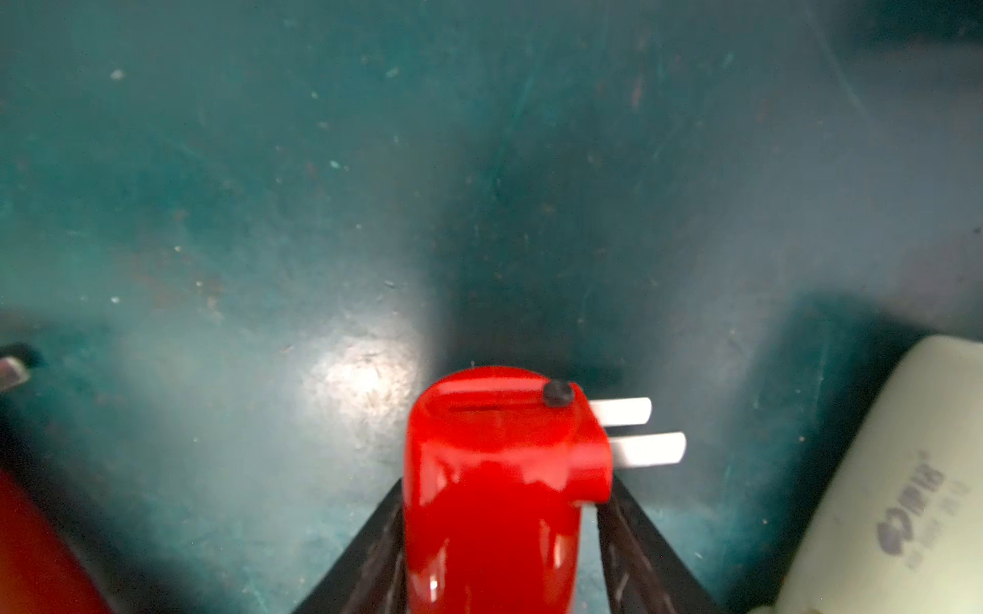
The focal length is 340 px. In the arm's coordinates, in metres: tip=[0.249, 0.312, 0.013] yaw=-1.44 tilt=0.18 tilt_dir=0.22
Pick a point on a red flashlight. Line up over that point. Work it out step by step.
Red flashlight: pixel (489, 479)
Spot straight below the gripper: (504, 496)
Offset right in the picture ≈ -0.002 m
Offset up in the picture ≈ 0.028 m
Picture right, in the arm's axes = (cos(yaw), sin(yaw)) = (cos(-1.44), sin(-1.44)) = (0.130, -0.991)
Picture up, in the arm's axes = (-sin(yaw), cos(yaw)) = (0.991, 0.130)
Move = offset right · picture right + offset up · picture up = -0.002 · (0.130, -0.991) + 0.028 · (0.991, 0.130) = (0.027, 0.006) m
New position = tip + move = (0.249, 0.312) + (0.027, 0.006) = (0.276, 0.318) m
Length of the move = √(0.027² + 0.006²) = 0.028 m
Lined up before moving (within 0.02 m)? 0.028 ≥ 0.02, so no
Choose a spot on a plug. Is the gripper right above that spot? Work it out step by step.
Plug: pixel (647, 451)
Spot straight below the gripper: (504, 496)
Offset right in the picture ≈ 0.038 m
Offset up in the picture ≈ 0.014 m
Picture right, in the arm's axes = (cos(yaw), sin(yaw)) = (cos(-1.44), sin(-1.44)) = (0.130, -0.991)
Picture up, in the arm's axes = (-sin(yaw), cos(yaw)) = (0.991, 0.130)
Move = offset right · picture right + offset up · picture up = 0.038 · (0.130, -0.991) + 0.014 · (0.991, 0.130) = (0.019, -0.036) m
New position = tip + move = (0.249, 0.312) + (0.019, -0.036) = (0.268, 0.276) m
Length of the move = √(0.019² + (-0.036)²) = 0.041 m
Lined up (within 0.02 m)? 0.041 ≥ 0.02, so no
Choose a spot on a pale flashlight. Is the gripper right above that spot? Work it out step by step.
Pale flashlight: pixel (877, 504)
Spot straight below the gripper: (504, 496)
Offset right in the picture ≈ 0.082 m
Offset up in the picture ≈ 0.013 m (measured parallel to the ground, though from here the point appears below the landing spot)
Picture right, in the arm's axes = (cos(yaw), sin(yaw)) = (cos(-1.44), sin(-1.44)) = (0.130, -0.991)
Picture up, in the arm's axes = (-sin(yaw), cos(yaw)) = (0.991, 0.130)
Move = offset right · picture right + offset up · picture up = 0.082 · (0.130, -0.991) + 0.013 · (0.991, 0.130) = (0.024, -0.080) m
New position = tip + move = (0.249, 0.312) + (0.024, -0.080) = (0.273, 0.232) m
Length of the move = √(0.024² + (-0.080)²) = 0.084 m
Lined up (within 0.02 m)? 0.084 ≥ 0.02, so no
